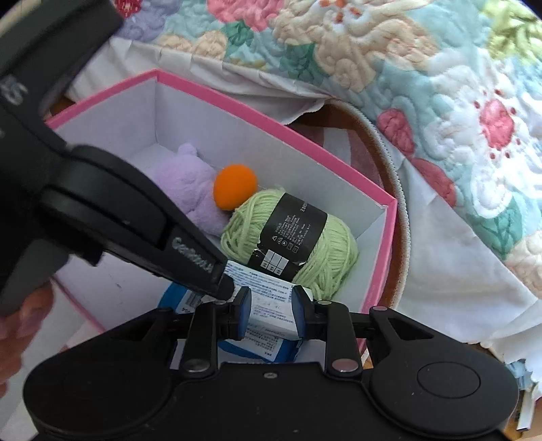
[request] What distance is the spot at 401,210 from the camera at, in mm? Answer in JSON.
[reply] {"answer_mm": 206}
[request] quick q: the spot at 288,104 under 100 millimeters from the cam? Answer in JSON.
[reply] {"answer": false}
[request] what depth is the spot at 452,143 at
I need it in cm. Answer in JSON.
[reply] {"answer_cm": 14.7}
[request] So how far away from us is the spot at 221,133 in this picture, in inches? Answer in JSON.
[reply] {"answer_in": 9.4}
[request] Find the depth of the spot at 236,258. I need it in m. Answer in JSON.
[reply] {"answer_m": 0.214}
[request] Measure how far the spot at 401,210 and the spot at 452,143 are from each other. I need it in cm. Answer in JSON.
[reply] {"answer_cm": 7.9}
